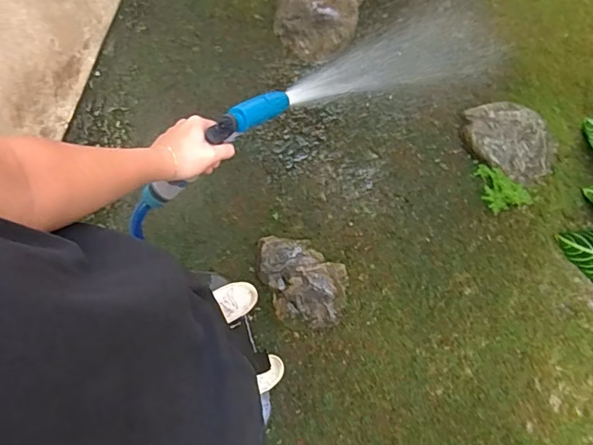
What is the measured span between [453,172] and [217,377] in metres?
1.025

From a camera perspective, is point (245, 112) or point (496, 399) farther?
point (496, 399)

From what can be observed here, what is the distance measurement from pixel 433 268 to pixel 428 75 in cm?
51.2

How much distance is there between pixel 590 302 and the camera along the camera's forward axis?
3.378 ft

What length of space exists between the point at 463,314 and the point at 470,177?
0.350m

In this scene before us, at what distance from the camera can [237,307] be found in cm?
114.8

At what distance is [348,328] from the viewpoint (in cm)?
115.1

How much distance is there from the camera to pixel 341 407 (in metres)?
1.123

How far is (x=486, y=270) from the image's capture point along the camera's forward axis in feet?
3.632

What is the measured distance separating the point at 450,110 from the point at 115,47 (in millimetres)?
941

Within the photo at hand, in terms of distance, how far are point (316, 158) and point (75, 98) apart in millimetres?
678

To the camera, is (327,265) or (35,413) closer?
(35,413)

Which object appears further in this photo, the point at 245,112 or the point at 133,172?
the point at 245,112

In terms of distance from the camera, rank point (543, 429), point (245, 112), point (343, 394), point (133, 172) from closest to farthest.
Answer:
point (133, 172) < point (245, 112) < point (543, 429) < point (343, 394)

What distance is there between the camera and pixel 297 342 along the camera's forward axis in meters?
1.167

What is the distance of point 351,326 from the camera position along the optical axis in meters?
1.150

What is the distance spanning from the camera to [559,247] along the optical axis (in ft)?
3.652

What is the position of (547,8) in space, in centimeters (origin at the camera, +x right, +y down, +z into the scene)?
(67.5, -57.5, 128.0)

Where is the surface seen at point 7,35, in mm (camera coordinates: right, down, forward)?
(-789, -510, 1311)

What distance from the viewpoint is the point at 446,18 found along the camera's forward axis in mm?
1310

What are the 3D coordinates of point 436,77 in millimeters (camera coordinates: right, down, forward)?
(372, -385, 1266)

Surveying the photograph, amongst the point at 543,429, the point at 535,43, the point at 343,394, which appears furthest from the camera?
the point at 535,43

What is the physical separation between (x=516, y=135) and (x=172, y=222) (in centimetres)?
88.2
